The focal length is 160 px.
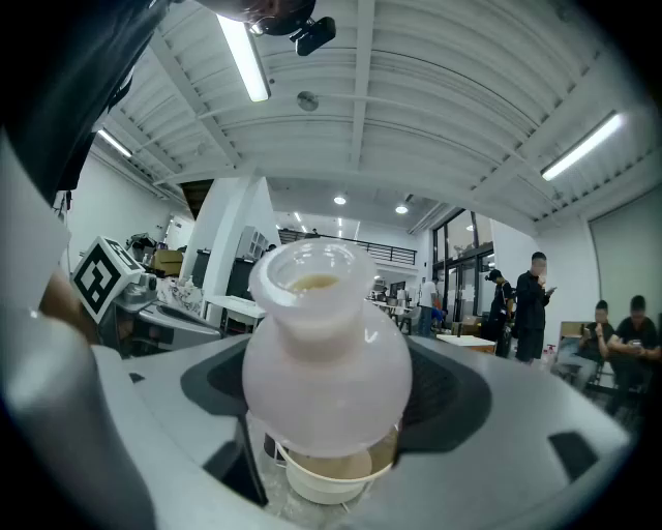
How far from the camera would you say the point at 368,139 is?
1.554 meters

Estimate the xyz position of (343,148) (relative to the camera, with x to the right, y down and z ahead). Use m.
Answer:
(0.161, -1.464, 1.758)

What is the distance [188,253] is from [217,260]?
35.81 inches

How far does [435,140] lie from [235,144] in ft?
8.882

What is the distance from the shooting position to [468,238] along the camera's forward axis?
13.438 feet

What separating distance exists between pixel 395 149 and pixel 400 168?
0.301 meters

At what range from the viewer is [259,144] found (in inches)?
71.64

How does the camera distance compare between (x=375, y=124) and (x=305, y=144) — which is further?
(x=305, y=144)

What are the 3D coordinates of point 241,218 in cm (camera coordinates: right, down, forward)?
(-126.3, -60.4, 198.1)

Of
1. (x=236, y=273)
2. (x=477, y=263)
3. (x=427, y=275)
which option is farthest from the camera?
(x=427, y=275)

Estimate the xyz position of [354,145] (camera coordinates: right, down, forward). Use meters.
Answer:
(0.256, -1.309, 1.510)

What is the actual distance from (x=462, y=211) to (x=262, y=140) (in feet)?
20.205

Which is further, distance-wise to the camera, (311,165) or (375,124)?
(311,165)

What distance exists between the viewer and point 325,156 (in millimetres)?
1942

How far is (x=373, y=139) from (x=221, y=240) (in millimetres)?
2267

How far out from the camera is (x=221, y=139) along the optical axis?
1594 mm

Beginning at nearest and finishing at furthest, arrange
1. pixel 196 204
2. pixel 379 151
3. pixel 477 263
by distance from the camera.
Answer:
pixel 379 151
pixel 196 204
pixel 477 263

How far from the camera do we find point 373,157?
70.72 inches

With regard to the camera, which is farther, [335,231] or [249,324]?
[335,231]

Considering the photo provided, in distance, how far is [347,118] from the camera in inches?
52.15

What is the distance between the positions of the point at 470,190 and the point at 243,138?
133.74 inches

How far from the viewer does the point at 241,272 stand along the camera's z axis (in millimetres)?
1990

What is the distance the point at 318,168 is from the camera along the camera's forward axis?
6.324 feet
